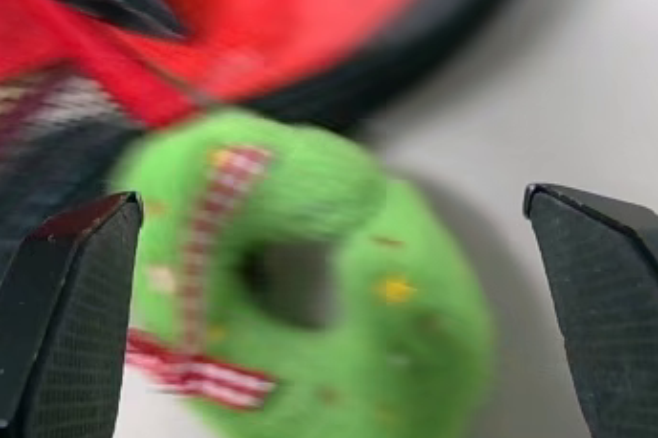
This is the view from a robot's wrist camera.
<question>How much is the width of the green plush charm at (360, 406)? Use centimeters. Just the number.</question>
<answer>5.8</answer>
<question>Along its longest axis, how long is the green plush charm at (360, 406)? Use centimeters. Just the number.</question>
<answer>8.7</answer>
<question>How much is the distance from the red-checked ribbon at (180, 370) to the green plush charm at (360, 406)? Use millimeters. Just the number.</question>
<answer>35</answer>
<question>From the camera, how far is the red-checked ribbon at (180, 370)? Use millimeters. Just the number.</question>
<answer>143</answer>
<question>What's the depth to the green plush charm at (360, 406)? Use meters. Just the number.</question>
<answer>0.132</answer>
